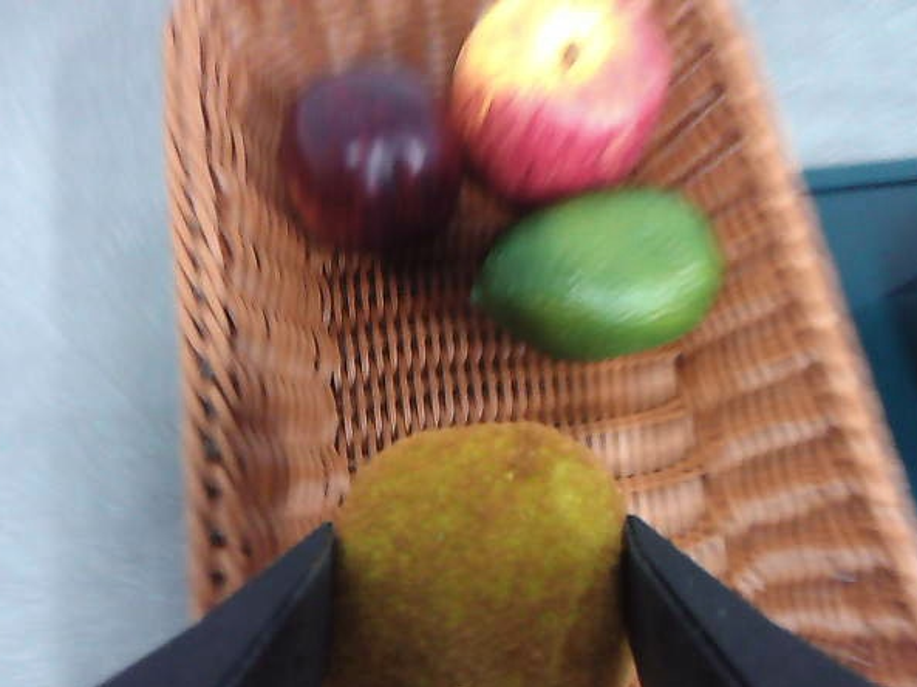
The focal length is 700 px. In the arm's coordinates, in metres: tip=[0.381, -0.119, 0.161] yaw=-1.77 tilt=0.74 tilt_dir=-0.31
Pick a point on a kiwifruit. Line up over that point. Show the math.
Kiwifruit: pixel (478, 581)
Going straight down, the gripper lands at: (487, 541)
Error right in the image ≈ -0.003 m
Error up in the image ≈ -0.009 m
Image right, in the arm's axes = (cos(yaw), sin(yaw)) = (cos(-1.77), sin(-1.77)) = (-0.198, -0.980)
Image up, in the arm's axes = (-sin(yaw), cos(yaw)) = (0.980, -0.198)
Move = error right · image right + error up · image up = -0.003 · (-0.198, -0.980) + (-0.009) · (0.980, -0.198) = (-0.008, 0.005) m
Goal = tip + move = (0.381, -0.119) + (-0.008, 0.005) = (0.373, -0.114) m
Distance to move = √((-0.008)² + 0.005²) = 0.009 m
Lined up before the move (within 0.02 m)? 0.009 < 0.02, so yes
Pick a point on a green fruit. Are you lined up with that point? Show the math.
Green fruit: pixel (602, 274)
Going straight down, the gripper lands at: (487, 541)
Error right in the image ≈ 0.043 m
Error up in the image ≈ 0.089 m
Image right, in the arm's axes = (cos(yaw), sin(yaw)) = (cos(-1.77), sin(-1.77)) = (-0.198, -0.980)
Image up, in the arm's axes = (-sin(yaw), cos(yaw)) = (0.980, -0.198)
Move = error right · image right + error up · image up = 0.043 · (-0.198, -0.980) + 0.089 · (0.980, -0.198) = (0.079, -0.060) m
Goal = tip + move = (0.381, -0.119) + (0.079, -0.060) = (0.460, -0.179) m
Distance to move = √(0.079² + (-0.060)²) = 0.099 m
Lined up (within 0.02 m)? 0.099 ≥ 0.02, so no
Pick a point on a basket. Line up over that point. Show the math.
Basket: pixel (749, 449)
Going straight down, the gripper lands at: (487, 541)
Error right in the image ≈ 0.097 m
Error up in the image ≈ 0.043 m
Image right, in the arm's axes = (cos(yaw), sin(yaw)) = (cos(-1.77), sin(-1.77)) = (-0.198, -0.980)
Image up, in the arm's axes = (-sin(yaw), cos(yaw)) = (0.980, -0.198)
Move = error right · image right + error up · image up = 0.097 · (-0.198, -0.980) + 0.043 · (0.980, -0.198) = (0.023, -0.104) m
Goal = tip + move = (0.381, -0.119) + (0.023, -0.104) = (0.404, -0.223) m
Distance to move = √(0.023² + (-0.104)²) = 0.107 m
Lined up before the move (within 0.02 m)? 0.107 ≥ 0.02, so no
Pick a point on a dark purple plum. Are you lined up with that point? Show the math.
Dark purple plum: pixel (370, 155)
Going straight down, the gripper lands at: (487, 541)
Error right in the image ≈ -0.029 m
Error up in the image ≈ 0.121 m
Image right, in the arm's axes = (cos(yaw), sin(yaw)) = (cos(-1.77), sin(-1.77)) = (-0.198, -0.980)
Image up, in the arm's axes = (-sin(yaw), cos(yaw)) = (0.980, -0.198)
Move = error right · image right + error up · image up = -0.029 · (-0.198, -0.980) + 0.121 · (0.980, -0.198) = (0.124, 0.004) m
Goal = tip + move = (0.381, -0.119) + (0.124, 0.004) = (0.505, -0.115) m
Distance to move = √(0.124² + 0.004²) = 0.124 m
Lined up (within 0.02 m)? 0.124 ≥ 0.02, so no
